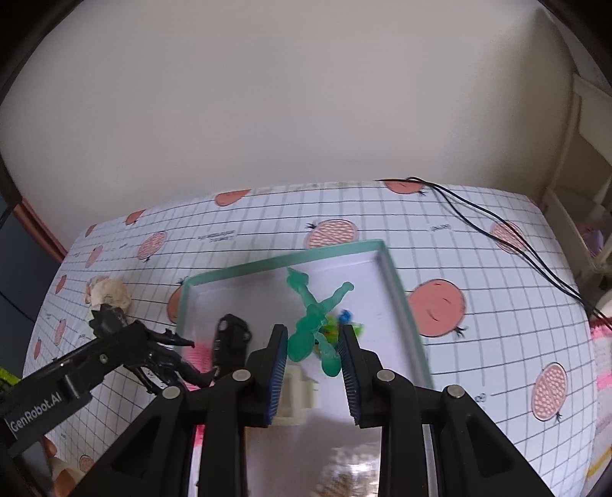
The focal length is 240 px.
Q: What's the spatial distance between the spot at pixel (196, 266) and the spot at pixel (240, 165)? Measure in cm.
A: approximately 20.6 cm
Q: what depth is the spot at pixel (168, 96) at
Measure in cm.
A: approximately 28.4 cm
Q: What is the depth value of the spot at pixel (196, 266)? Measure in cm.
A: approximately 30.4 cm
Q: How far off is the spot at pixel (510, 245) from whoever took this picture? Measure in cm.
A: approximately 22.5 cm
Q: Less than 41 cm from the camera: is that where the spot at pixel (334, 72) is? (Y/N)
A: Y
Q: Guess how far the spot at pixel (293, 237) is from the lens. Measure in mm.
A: approximately 302 mm
